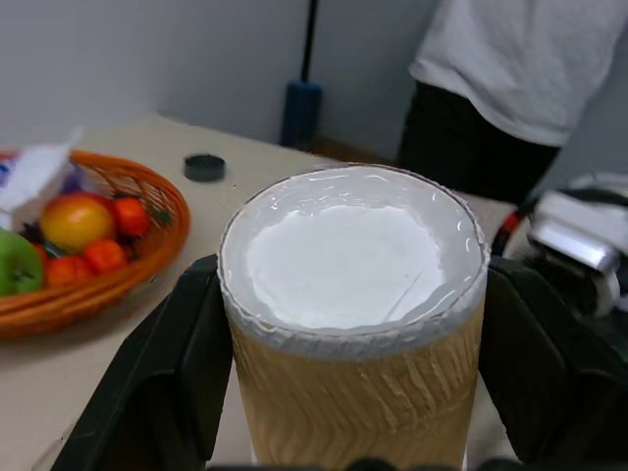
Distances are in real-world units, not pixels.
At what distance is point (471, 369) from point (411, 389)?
0.016m

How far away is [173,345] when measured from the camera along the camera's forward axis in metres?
0.062

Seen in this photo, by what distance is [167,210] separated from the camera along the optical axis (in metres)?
0.401

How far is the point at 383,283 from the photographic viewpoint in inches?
2.84

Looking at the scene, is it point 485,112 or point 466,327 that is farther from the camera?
point 485,112

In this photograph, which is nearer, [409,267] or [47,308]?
[409,267]

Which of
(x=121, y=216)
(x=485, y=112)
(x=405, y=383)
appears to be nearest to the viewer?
(x=405, y=383)

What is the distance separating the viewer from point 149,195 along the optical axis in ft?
1.362

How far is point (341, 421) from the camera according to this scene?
0.068 m

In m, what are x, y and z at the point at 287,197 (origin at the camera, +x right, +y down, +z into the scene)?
(-0.006, -0.009, 0.092)

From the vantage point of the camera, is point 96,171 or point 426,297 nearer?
point 426,297

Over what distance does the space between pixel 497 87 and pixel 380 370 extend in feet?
2.708

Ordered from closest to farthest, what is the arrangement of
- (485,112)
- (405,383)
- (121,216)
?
(405,383)
(121,216)
(485,112)

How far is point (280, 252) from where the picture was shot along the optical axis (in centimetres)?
8.0

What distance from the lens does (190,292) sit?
76mm

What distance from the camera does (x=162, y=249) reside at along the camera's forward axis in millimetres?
332

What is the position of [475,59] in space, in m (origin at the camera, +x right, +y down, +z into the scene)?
(0.309, -0.337, 0.735)

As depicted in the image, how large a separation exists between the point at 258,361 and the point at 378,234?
3.6 centimetres

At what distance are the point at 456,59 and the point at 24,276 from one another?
2.509 feet

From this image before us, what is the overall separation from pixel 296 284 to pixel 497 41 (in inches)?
32.57

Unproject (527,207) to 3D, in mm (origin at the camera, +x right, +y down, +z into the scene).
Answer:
(117, -16, 211)

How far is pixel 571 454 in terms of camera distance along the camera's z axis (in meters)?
0.062

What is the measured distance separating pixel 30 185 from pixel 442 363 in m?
0.381
